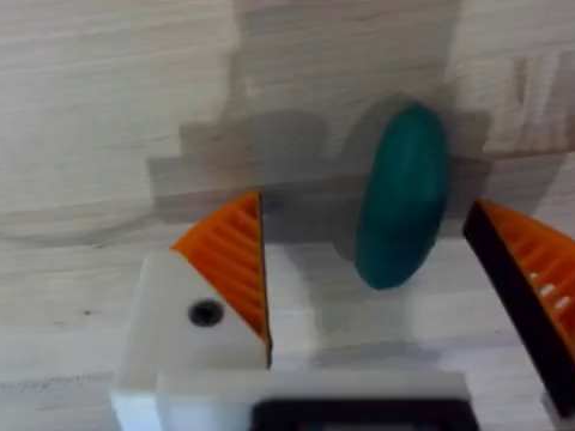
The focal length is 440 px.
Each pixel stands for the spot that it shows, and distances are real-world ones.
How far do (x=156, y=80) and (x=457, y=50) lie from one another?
0.372 ft

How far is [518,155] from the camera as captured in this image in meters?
0.196

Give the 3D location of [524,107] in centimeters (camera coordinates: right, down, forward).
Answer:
(9.6, -4.4, 18.4)

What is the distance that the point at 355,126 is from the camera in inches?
7.15

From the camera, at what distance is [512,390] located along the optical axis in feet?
0.988

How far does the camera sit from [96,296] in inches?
8.69

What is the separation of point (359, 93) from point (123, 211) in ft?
0.374

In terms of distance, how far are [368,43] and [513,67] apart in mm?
58

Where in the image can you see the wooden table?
(24, 108)

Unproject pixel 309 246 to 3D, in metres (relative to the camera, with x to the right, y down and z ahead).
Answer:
(0.011, 0.015, 0.214)

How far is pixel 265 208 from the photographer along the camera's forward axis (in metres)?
0.198

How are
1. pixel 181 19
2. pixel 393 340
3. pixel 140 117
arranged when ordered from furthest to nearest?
pixel 393 340 > pixel 140 117 > pixel 181 19

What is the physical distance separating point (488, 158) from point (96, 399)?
0.864 ft

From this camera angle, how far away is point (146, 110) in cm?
16.9

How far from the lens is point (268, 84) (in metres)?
0.169

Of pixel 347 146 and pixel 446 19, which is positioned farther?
pixel 347 146

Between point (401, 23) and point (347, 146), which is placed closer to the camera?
point (401, 23)

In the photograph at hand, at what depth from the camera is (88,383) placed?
0.855 ft
